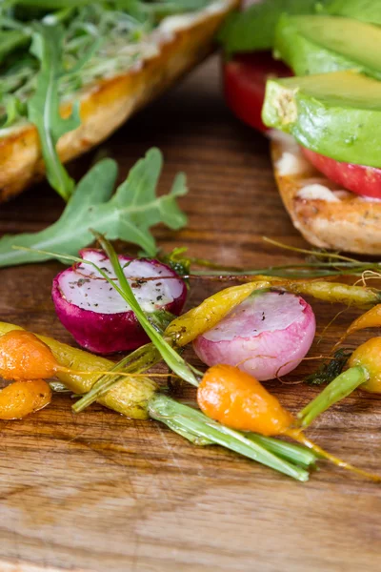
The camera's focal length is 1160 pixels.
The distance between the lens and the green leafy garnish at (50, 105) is 352 millimetres.
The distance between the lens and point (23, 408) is 276 millimetres.
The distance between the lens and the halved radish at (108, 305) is 296 millimetres.
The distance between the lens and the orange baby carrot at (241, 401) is 258 millimetres.
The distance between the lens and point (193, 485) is 259 millimetres.
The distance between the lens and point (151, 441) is 270 millimetres.
